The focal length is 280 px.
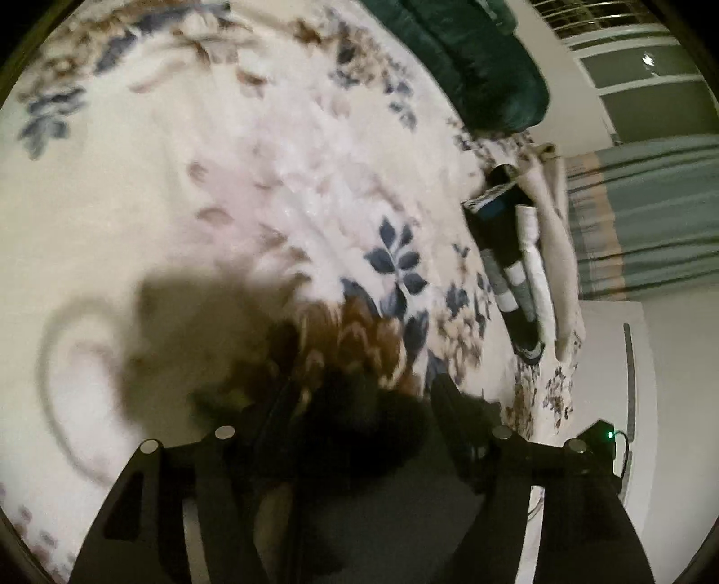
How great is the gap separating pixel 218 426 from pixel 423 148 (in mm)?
312

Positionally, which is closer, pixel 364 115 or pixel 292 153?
pixel 292 153

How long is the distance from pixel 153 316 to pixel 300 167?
0.401 ft

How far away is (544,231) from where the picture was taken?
27.0cm

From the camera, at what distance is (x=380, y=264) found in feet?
0.640

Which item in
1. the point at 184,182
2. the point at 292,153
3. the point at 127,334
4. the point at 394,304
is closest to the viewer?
the point at 127,334

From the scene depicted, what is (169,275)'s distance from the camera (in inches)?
4.06

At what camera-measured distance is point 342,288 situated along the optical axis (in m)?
0.168

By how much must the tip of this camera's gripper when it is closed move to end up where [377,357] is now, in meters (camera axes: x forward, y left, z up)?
(0.052, -0.012, -0.002)

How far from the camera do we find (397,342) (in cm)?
19.9

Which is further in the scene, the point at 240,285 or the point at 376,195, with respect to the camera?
the point at 376,195

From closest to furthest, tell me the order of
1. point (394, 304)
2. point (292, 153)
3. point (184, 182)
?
point (184, 182)
point (292, 153)
point (394, 304)

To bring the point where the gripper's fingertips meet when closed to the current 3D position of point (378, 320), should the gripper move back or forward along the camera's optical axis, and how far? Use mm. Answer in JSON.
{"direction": "forward", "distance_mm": 57}

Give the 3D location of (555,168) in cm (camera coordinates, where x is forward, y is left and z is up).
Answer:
(24.7, -24.2, 16.8)

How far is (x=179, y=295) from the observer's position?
106 millimetres

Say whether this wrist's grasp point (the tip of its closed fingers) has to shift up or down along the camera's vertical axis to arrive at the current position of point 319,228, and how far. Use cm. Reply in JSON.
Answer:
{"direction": "up", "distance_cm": 8.0}

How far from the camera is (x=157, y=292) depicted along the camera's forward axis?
9.9 centimetres

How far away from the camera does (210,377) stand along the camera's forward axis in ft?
0.365

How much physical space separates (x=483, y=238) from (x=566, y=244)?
4.52 inches

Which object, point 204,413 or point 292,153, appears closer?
point 204,413

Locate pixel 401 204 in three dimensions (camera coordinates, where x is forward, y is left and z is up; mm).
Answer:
(222, -35, 84)

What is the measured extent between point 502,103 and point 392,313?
41.4 centimetres

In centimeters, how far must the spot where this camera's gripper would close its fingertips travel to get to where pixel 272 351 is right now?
4.6

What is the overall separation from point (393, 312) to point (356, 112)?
177 mm

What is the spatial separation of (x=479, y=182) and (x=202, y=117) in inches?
14.60

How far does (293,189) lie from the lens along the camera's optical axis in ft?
0.501

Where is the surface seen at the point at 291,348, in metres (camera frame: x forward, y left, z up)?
(0.141, 0.037, -0.024)
